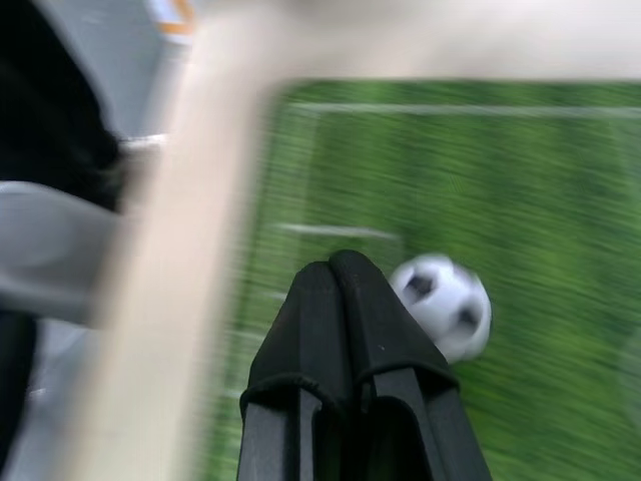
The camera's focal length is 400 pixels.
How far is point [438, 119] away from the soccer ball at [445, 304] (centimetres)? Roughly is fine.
I'd say 7 centimetres.

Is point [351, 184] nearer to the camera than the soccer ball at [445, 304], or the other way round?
The soccer ball at [445, 304] is the nearer one.

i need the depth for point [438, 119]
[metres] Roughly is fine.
Around 0.13 metres.

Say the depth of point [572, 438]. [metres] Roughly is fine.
About 0.10 metres from the camera.

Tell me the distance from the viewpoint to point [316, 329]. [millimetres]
It's 64 millimetres away.

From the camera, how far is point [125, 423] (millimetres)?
Estimated at 109 millimetres.

